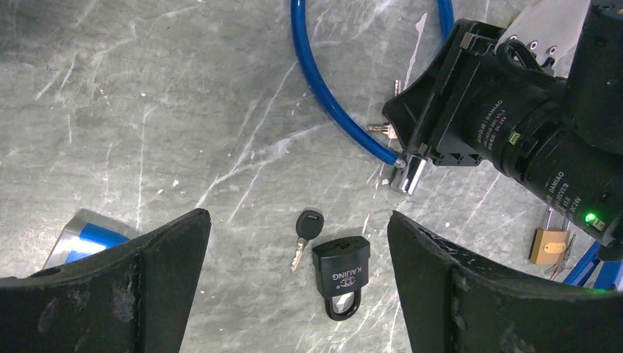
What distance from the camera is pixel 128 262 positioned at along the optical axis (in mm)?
85

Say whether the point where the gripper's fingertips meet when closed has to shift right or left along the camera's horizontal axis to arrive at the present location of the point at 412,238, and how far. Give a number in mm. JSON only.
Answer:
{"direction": "right", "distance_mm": 42}

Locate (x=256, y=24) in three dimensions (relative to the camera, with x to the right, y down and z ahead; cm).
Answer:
(-4.5, -12.7, 26.0)

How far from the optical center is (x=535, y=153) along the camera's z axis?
174 millimetres

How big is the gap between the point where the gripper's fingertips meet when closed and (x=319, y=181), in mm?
160

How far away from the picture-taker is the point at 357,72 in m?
0.303

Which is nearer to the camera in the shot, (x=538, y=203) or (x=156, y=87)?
(x=156, y=87)

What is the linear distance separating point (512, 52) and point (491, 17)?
19.8cm

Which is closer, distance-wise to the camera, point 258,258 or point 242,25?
point 242,25

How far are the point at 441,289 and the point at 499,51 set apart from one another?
0.175 meters

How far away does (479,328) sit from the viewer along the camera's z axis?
6.8 centimetres

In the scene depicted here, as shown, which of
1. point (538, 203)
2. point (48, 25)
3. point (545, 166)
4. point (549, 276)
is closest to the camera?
point (545, 166)

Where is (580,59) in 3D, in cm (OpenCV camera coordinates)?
(11.2, -5.0, 13.0)

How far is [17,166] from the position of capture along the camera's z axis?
21.8 cm

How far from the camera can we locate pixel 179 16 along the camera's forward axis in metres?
0.238

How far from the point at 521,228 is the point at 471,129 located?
31.5 cm

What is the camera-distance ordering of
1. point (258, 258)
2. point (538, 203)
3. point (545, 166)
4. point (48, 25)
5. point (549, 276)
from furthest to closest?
point (549, 276) → point (538, 203) → point (258, 258) → point (48, 25) → point (545, 166)

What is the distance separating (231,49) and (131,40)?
72 mm

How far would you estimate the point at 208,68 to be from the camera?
0.252 meters

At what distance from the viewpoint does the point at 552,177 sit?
166mm

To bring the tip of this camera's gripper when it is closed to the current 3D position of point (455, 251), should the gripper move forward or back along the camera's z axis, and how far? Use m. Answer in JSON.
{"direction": "back", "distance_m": 0.053}

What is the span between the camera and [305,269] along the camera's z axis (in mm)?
321

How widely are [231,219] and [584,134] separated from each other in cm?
24.6

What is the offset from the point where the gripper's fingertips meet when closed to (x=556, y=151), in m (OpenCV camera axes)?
(0.135, -0.032, 0.015)

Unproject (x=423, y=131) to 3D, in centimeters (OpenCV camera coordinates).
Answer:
(8.6, -3.6, 24.2)

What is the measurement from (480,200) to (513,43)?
0.249m

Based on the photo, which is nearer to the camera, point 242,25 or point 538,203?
point 242,25
